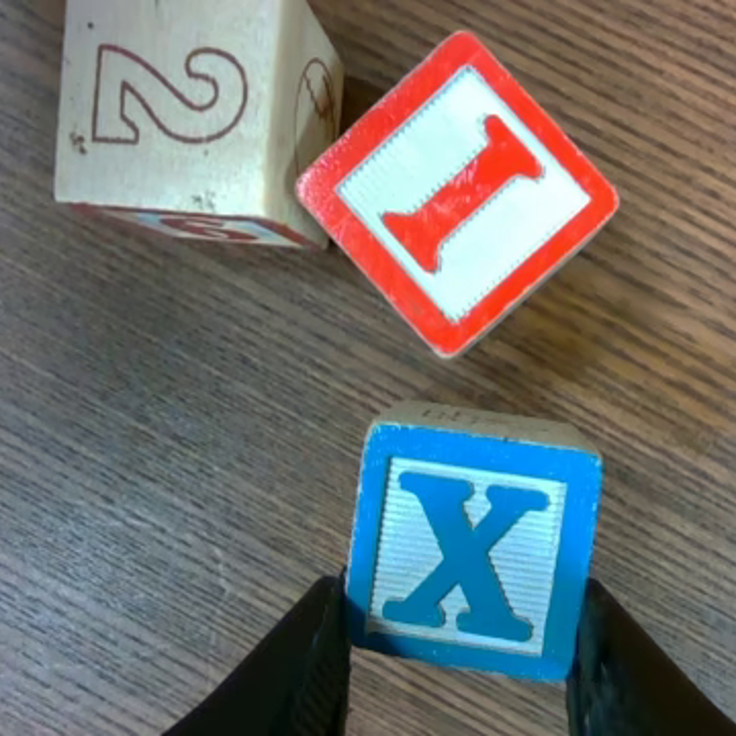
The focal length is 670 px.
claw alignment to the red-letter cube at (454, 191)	Left by 1 mm / up by 57 mm.
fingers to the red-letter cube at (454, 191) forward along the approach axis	11 mm.
